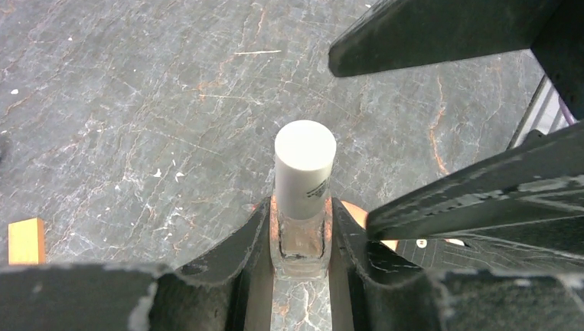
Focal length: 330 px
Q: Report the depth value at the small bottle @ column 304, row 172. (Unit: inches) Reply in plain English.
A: As far as I can tell, the small bottle @ column 304, row 172 is 3.1 in from the camera.
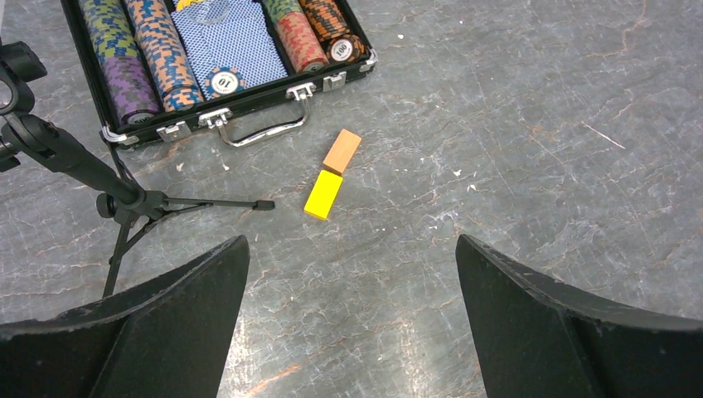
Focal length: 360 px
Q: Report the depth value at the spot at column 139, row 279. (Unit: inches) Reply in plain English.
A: As far as I can tell, the spot at column 139, row 279 is 13.5 in from the camera.
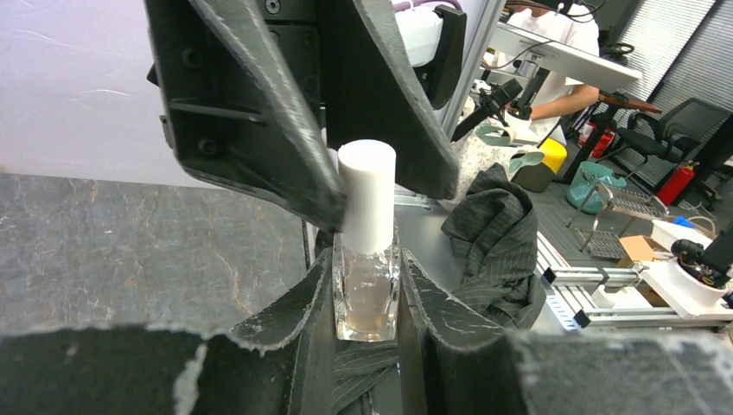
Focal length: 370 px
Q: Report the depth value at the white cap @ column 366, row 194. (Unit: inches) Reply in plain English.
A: As far as I can tell, the white cap @ column 366, row 194 is 3.8 in from the camera.
